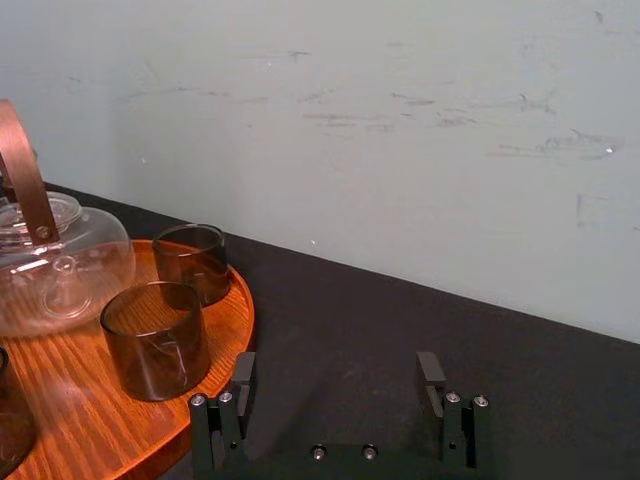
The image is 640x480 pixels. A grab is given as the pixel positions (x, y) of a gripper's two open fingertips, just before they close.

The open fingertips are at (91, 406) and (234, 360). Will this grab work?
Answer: No

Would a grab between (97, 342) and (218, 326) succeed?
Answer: Yes

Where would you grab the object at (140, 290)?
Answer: [[91, 356], [217, 322]]

